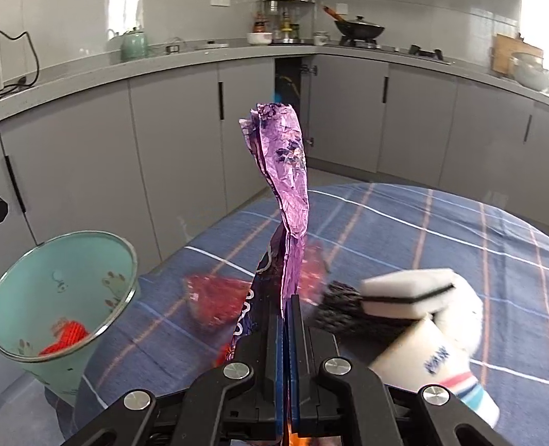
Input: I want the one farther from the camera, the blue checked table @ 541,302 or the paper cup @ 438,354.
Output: the blue checked table
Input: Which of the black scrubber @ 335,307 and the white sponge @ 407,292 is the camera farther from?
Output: the black scrubber
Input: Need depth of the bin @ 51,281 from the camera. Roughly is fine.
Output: 390 mm
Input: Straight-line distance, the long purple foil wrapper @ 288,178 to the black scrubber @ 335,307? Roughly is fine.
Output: 133 mm
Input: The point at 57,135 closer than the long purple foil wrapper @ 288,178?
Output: no
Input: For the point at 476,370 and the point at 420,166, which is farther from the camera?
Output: the point at 420,166
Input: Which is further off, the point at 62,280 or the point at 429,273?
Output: the point at 62,280
